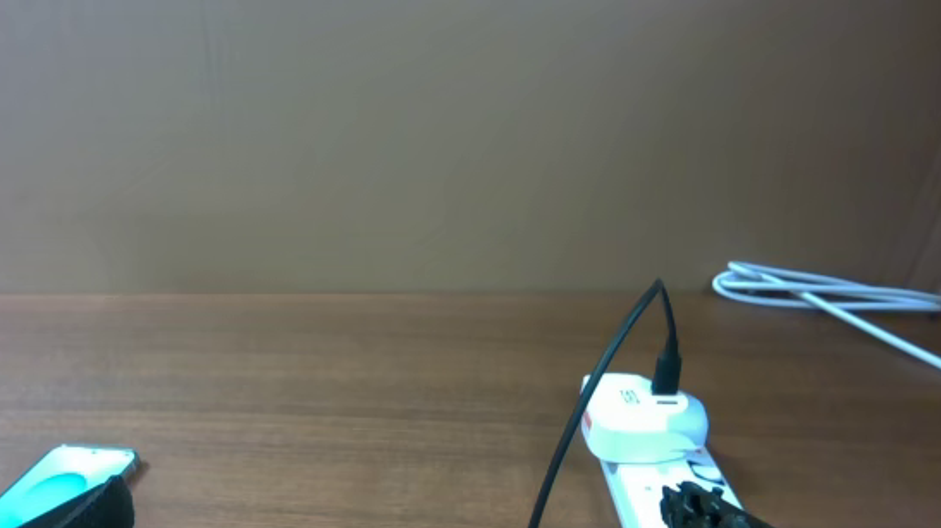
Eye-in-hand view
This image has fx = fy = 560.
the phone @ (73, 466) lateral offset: 223 mm to the left
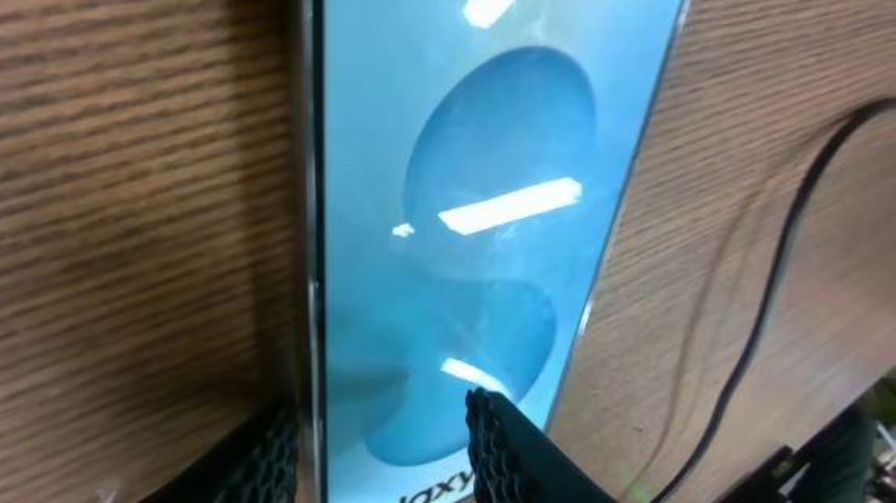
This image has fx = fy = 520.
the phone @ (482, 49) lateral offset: 14 mm to the right
